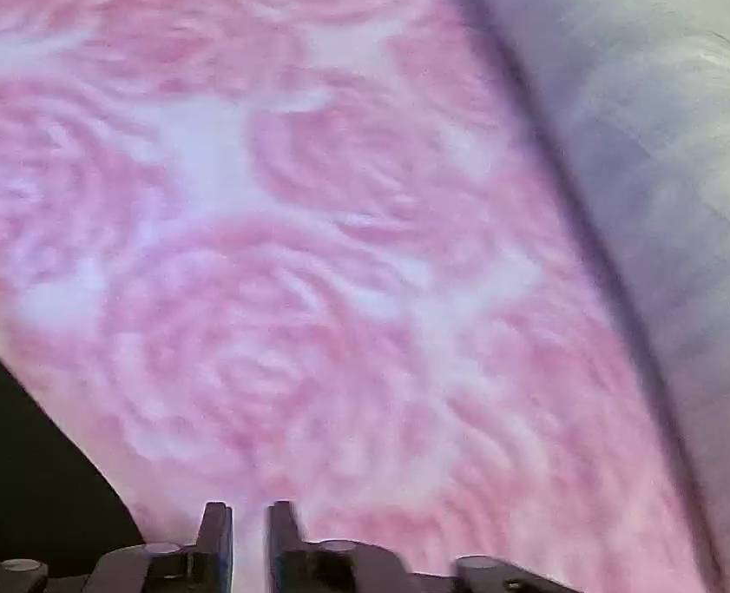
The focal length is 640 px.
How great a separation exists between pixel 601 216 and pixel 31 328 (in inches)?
9.57

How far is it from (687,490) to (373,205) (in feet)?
0.57

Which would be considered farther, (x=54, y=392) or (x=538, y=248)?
(x=538, y=248)

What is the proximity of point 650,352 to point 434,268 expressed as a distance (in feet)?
0.37

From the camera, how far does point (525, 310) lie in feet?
0.79

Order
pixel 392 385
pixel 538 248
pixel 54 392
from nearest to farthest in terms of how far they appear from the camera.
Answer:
pixel 54 392, pixel 392 385, pixel 538 248

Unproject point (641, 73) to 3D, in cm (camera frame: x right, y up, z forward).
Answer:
(13.8, 10.9, 28.3)

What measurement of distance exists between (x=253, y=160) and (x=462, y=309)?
3.49 inches

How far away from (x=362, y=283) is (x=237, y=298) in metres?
0.04

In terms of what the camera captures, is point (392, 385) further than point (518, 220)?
No

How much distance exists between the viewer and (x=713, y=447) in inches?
9.55

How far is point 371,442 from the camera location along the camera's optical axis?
0.19m

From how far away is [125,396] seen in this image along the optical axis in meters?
0.16

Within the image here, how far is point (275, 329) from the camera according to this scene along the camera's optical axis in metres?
0.19

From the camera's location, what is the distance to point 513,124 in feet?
0.98

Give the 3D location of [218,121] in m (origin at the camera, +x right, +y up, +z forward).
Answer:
(-0.050, 0.063, 0.222)

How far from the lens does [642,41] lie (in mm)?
286

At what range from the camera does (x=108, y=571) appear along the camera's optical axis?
0.08 m

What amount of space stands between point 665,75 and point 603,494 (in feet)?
0.64

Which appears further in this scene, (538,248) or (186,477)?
(538,248)

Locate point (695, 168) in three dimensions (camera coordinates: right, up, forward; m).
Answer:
(0.152, 0.060, 0.263)

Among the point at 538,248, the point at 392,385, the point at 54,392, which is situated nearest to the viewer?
the point at 54,392

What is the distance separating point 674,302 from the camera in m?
0.26
